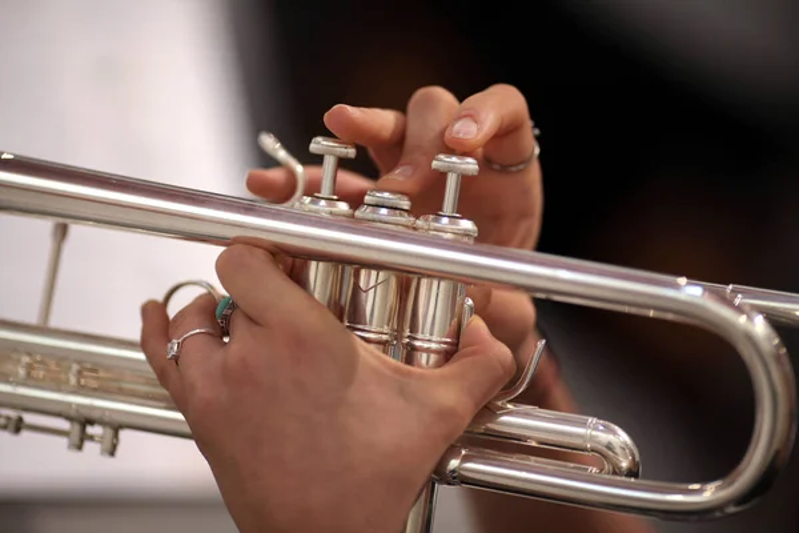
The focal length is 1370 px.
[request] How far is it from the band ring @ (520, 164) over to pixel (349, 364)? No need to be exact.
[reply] 161 millimeters.
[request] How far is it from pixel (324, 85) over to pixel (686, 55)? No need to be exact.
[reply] 172 millimeters.
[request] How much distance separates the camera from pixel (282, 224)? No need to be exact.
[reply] 383 millimeters.
